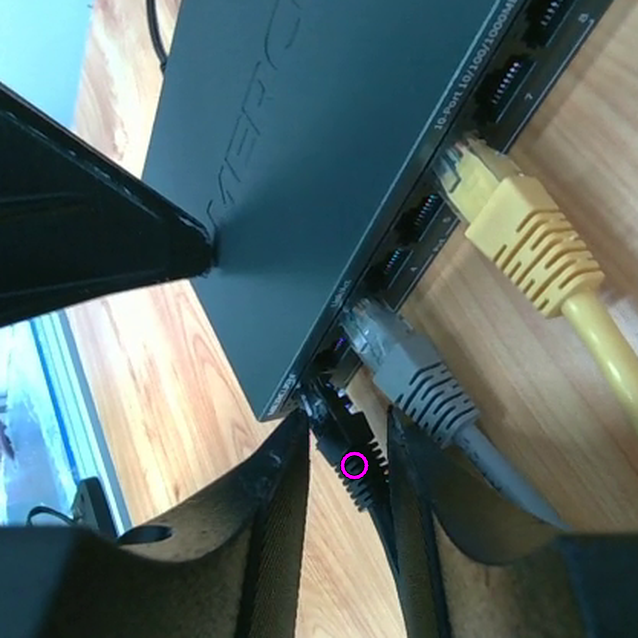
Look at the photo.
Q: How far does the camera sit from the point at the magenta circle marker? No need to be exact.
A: Looks like 14 cm.
